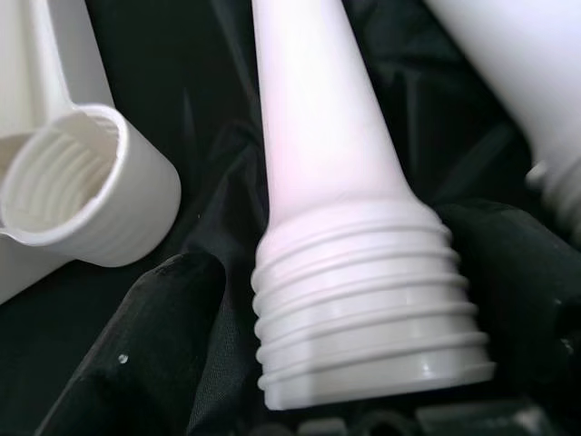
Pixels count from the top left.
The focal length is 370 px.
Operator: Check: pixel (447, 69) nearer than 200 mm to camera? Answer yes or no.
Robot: yes
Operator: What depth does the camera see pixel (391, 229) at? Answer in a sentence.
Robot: Its depth is about 69 mm.
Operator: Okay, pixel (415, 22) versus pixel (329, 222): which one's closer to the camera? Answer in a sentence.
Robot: Pixel (329, 222) is closest.
